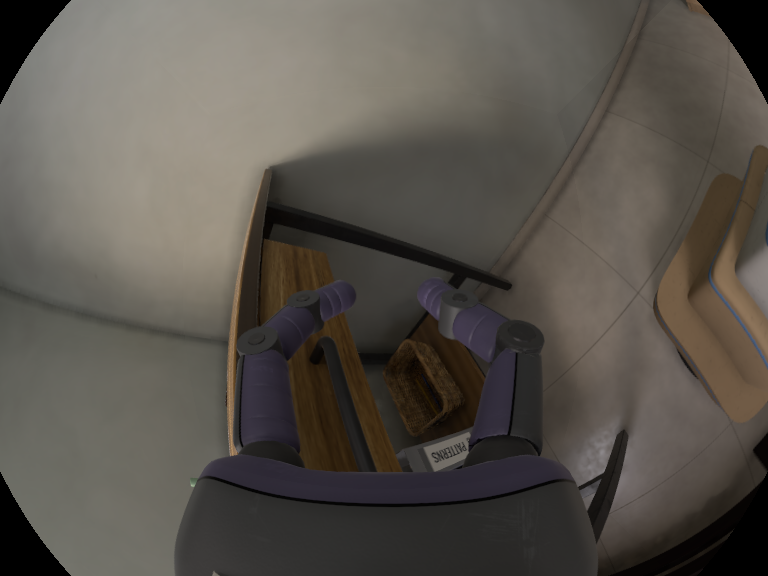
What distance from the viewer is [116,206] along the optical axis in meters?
0.361

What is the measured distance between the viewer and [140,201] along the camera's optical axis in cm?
39.2

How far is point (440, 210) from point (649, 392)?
0.920 meters

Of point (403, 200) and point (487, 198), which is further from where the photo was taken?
point (487, 198)

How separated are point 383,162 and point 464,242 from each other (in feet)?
1.383

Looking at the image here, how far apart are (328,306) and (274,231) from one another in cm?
56.2

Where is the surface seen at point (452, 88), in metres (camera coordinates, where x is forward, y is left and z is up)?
(0.487, -0.170, 0.496)

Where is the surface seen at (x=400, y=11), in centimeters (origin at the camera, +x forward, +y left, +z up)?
(32.3, -3.6, 60.3)

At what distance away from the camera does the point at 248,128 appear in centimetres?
41.6

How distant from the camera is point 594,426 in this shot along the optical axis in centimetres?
57.6

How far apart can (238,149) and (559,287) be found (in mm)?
1086

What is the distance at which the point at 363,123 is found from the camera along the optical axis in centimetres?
49.8

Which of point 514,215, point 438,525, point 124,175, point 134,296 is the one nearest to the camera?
point 438,525

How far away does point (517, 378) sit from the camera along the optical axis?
65mm

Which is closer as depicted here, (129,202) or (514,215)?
(129,202)

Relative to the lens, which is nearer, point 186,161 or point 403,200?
point 186,161

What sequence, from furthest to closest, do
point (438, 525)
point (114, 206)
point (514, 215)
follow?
point (514, 215) > point (114, 206) > point (438, 525)

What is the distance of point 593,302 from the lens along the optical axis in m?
0.686

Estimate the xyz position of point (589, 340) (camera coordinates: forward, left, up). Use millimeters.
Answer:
(677, -713, -182)

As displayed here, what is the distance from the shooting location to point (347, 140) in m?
0.514

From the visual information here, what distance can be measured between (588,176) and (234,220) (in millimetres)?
1218

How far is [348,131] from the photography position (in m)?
0.500

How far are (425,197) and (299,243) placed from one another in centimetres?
37.0
